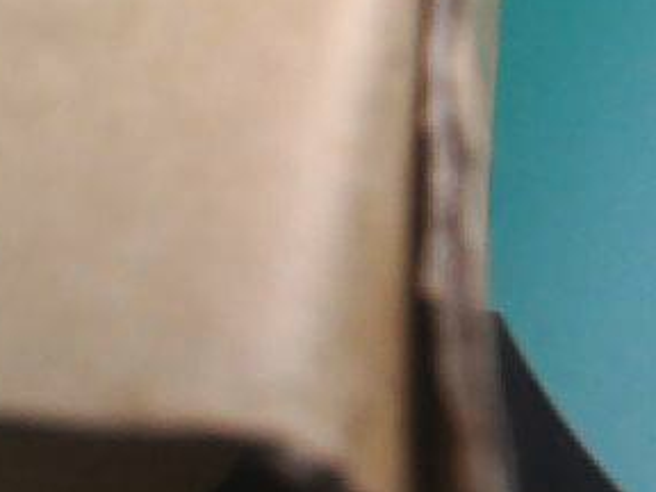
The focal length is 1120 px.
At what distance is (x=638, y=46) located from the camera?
0.266 metres

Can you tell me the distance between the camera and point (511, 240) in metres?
0.246

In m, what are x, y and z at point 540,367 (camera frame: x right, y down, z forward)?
(0.043, 0.025, 0.231)

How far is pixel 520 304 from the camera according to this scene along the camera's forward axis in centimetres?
23.8

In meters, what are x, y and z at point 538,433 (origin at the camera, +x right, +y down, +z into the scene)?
(0.018, 0.015, 0.096)

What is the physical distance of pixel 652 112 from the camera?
25.6 centimetres

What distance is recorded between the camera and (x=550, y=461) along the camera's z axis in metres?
0.091

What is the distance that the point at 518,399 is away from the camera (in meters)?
0.103

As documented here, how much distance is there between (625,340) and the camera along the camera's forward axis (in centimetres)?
23.2

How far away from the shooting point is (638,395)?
0.226 meters

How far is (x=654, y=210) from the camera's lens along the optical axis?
24.4cm
